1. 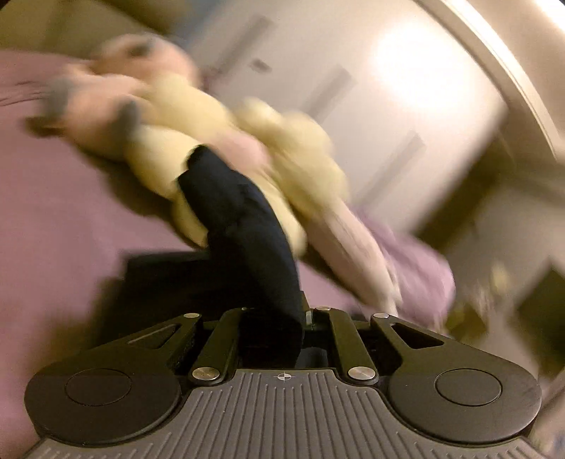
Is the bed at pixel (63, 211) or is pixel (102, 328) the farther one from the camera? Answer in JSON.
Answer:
{"estimate": "bed at pixel (63, 211)"}
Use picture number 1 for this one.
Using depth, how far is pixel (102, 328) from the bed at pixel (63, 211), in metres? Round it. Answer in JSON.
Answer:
{"estimate_m": 0.19}
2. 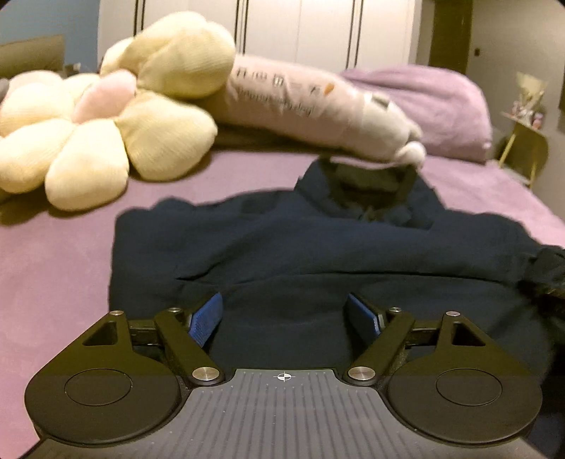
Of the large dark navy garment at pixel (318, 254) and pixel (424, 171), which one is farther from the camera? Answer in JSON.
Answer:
{"estimate": "pixel (424, 171)"}
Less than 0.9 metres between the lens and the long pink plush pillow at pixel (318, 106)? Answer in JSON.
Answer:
{"estimate": true}
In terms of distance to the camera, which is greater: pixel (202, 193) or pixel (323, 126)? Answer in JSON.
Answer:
{"estimate": "pixel (323, 126)"}
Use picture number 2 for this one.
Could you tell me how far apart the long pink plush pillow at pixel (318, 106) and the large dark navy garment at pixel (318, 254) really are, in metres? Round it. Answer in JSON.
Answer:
{"estimate_m": 0.36}
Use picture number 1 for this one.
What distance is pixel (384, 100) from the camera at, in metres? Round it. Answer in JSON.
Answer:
{"estimate_m": 1.83}
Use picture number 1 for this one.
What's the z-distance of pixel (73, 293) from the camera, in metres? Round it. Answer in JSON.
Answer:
{"estimate_m": 0.21}
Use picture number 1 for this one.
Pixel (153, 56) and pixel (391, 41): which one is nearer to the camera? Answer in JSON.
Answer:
{"estimate": "pixel (153, 56)"}
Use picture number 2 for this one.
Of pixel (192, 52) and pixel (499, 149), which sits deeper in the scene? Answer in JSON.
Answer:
{"estimate": "pixel (499, 149)"}
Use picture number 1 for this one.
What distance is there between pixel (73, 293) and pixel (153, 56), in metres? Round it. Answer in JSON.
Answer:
{"estimate_m": 0.56}
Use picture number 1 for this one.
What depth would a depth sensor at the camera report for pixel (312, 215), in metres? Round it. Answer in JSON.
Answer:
{"estimate_m": 0.63}
